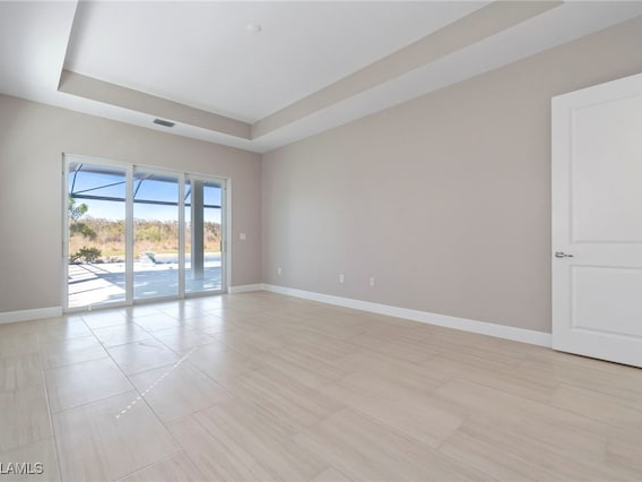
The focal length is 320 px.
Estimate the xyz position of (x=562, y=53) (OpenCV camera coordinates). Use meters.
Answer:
(2.37, -1.84, 3.09)

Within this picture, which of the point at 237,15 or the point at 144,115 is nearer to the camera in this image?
the point at 237,15

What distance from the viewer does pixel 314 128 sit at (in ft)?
17.8

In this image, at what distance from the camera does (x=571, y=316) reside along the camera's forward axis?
9.63ft

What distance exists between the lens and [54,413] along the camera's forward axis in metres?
2.04

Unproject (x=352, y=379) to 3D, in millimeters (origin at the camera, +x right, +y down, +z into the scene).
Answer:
(246, 1086, 2494)

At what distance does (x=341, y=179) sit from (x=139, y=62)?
3136mm

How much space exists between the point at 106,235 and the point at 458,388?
5.33m

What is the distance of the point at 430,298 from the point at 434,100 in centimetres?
255

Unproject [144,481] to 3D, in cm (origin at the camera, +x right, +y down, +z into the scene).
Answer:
(-79, 108, 144)

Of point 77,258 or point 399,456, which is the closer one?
point 399,456

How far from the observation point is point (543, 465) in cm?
151

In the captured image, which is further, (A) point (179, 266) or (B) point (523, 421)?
(A) point (179, 266)

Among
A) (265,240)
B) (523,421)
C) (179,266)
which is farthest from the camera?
(265,240)

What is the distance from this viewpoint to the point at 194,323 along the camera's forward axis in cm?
422

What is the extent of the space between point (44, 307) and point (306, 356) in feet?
13.2

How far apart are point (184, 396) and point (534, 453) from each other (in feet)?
6.99

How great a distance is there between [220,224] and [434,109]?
4.51m

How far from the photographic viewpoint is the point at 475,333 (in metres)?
3.65

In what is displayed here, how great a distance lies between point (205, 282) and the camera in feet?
21.0

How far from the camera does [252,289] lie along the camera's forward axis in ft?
22.4

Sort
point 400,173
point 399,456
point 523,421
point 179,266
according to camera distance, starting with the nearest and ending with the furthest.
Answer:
1. point 399,456
2. point 523,421
3. point 400,173
4. point 179,266

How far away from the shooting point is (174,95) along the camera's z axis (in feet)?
15.8
